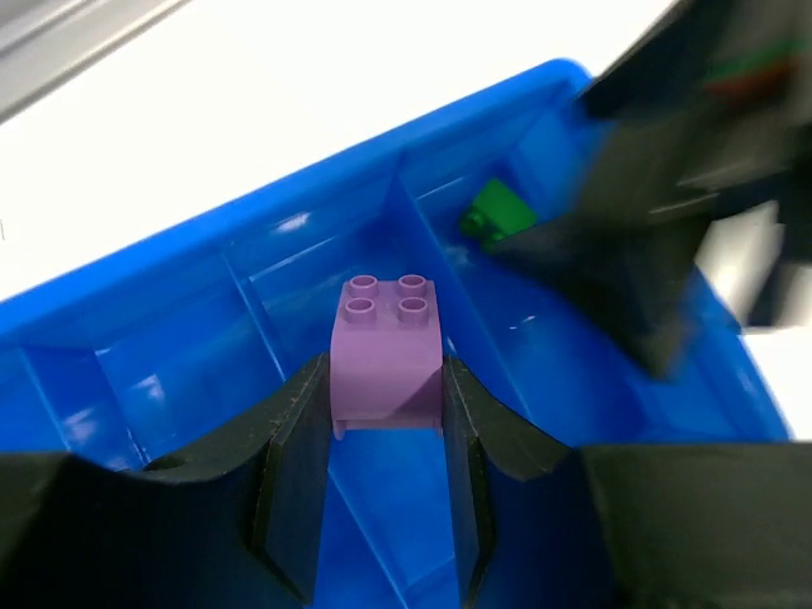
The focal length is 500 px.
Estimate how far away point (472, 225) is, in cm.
25.9
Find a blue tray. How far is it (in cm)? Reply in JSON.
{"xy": [293, 196], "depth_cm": 18.7}
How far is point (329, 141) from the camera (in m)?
0.272
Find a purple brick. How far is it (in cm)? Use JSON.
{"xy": [387, 335], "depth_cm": 14.2}
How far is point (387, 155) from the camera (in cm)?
19.5
